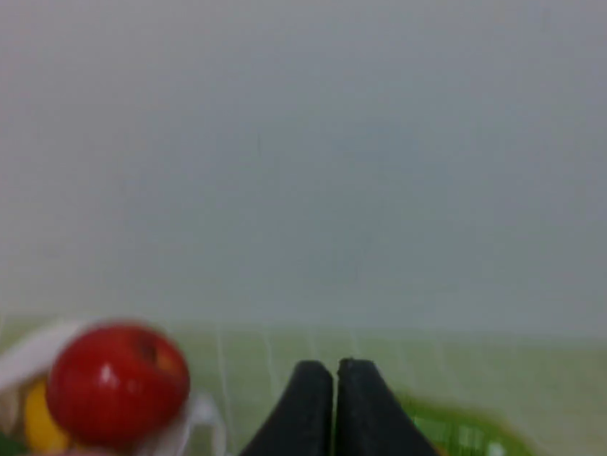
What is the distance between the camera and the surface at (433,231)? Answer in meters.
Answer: 0.636 m.
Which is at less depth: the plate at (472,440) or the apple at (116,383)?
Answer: The apple.
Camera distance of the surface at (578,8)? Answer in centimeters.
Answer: 54.2 cm.
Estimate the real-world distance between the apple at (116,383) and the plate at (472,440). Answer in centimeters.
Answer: 32.4 cm.
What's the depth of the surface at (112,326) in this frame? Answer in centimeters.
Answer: 38.9 cm.
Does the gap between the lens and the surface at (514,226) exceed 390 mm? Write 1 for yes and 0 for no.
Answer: 1
